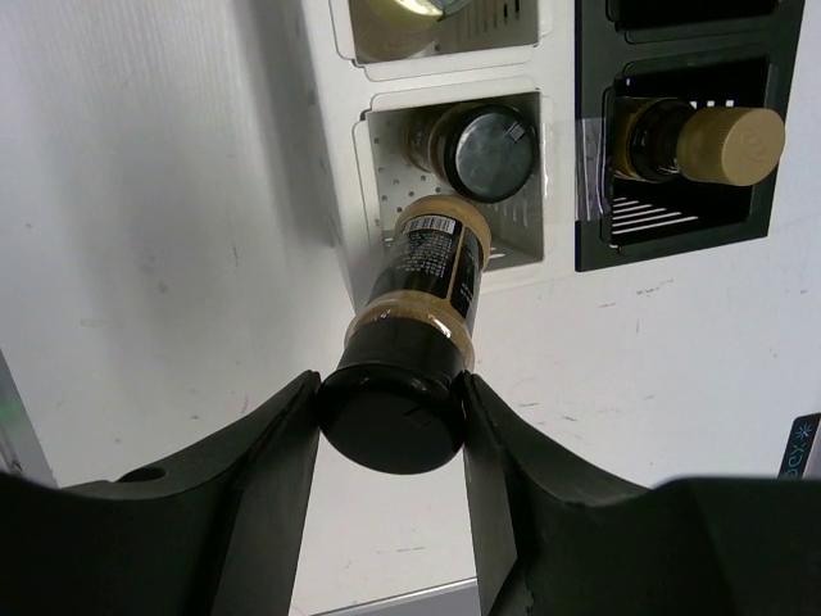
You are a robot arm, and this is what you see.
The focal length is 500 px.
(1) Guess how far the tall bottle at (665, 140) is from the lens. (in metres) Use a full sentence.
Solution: Seen from the camera, the tall bottle at (665, 140) lies at a depth of 0.207 m.
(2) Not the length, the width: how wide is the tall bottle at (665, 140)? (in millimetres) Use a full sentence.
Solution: A gripper closing on the tall bottle at (665, 140) needs an opening of about 28 mm.
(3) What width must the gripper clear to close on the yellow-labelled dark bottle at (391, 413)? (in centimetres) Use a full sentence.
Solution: To fit around the yellow-labelled dark bottle at (391, 413), the fingers should spread 3.7 cm.
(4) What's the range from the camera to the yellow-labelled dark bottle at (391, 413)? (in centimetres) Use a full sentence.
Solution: Looking through the camera, the yellow-labelled dark bottle at (391, 413) is about 13.2 cm away.
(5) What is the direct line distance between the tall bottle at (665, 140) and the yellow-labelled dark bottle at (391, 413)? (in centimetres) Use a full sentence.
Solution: The Euclidean distance from the tall bottle at (665, 140) to the yellow-labelled dark bottle at (391, 413) measures 16.6 cm.
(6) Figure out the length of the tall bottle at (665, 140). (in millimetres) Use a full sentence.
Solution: In real life, the tall bottle at (665, 140) is about 66 mm long.
